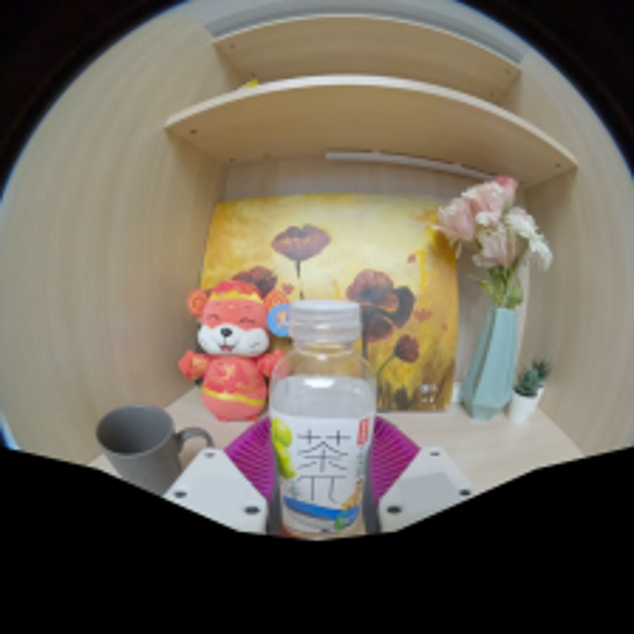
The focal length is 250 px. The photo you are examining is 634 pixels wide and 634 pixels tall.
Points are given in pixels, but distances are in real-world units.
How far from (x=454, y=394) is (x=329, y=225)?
417 millimetres

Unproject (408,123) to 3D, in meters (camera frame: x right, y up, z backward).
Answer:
(0.149, 0.316, -0.288)

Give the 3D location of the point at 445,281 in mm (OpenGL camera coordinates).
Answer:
(229, 62, -398)

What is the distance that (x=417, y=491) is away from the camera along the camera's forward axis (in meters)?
0.067

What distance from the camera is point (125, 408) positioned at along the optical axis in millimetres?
181

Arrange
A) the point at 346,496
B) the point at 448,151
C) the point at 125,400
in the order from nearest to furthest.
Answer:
1. the point at 346,496
2. the point at 125,400
3. the point at 448,151

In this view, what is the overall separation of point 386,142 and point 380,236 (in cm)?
19.5

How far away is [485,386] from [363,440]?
0.350m

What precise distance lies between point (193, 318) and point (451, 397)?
0.528 metres

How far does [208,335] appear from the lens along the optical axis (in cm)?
34.0

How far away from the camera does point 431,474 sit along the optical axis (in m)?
0.075

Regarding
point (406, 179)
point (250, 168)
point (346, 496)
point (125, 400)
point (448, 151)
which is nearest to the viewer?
point (346, 496)

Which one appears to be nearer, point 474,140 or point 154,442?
point 154,442

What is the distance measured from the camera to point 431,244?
0.404 metres

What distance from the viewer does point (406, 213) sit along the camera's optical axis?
1.359 feet

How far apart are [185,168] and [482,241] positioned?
535 millimetres

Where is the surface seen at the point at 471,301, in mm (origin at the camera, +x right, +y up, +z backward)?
(331, 32, -460)

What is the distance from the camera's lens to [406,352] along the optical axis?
405 millimetres

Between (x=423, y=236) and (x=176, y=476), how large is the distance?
50.0 cm

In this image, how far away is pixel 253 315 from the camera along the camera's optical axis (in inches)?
14.32

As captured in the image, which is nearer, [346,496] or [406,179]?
[346,496]

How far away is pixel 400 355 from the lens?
406 mm

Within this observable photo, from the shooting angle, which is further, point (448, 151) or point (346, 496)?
point (448, 151)
